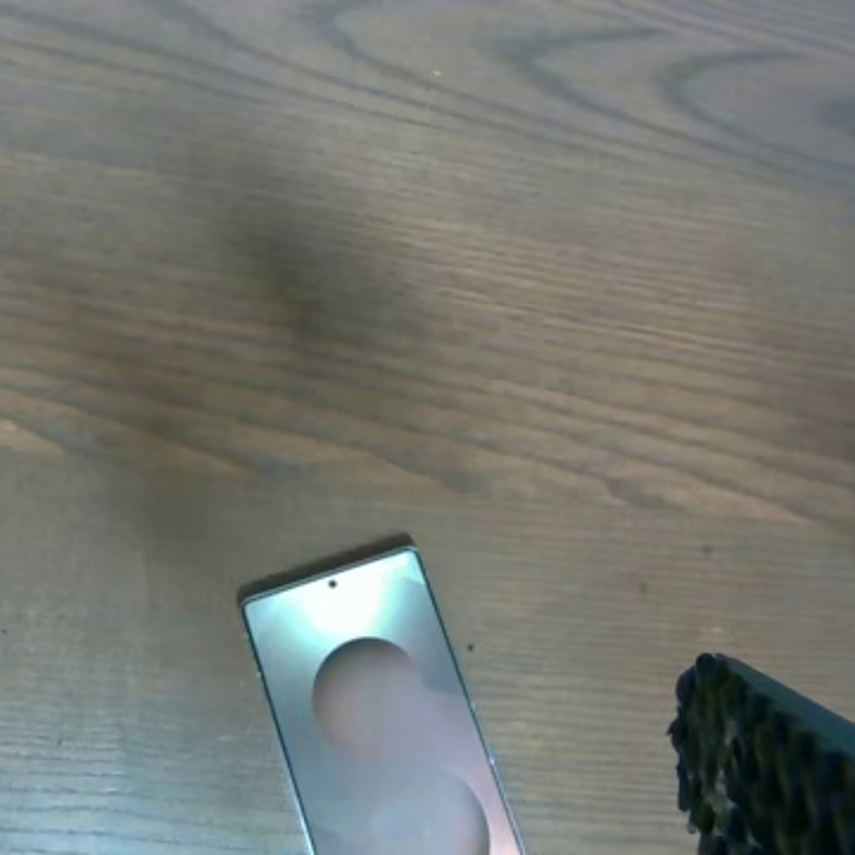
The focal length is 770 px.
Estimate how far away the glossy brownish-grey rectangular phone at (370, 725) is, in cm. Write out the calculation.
Actual span ≈ 7.3 cm
Edge pixels: (285, 754), (466, 694)
Apparent span = √((466 - 285)² + (754 - 694)²) = 191 px
Depth = focal length · actual span / apparent span = 770 · 7.3 / 191 = 29.4 cm
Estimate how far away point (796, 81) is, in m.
0.452
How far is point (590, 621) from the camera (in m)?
0.331
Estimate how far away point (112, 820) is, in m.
0.278
